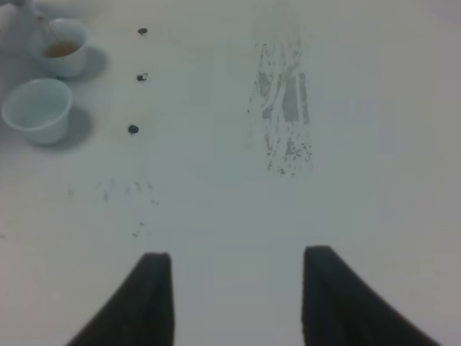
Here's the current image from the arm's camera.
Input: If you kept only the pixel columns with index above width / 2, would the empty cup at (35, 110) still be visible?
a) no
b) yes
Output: a) no
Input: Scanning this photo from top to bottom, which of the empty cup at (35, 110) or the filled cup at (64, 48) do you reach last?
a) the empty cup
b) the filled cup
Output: a) the empty cup
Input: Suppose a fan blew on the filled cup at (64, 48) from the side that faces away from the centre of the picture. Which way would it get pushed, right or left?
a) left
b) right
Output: b) right
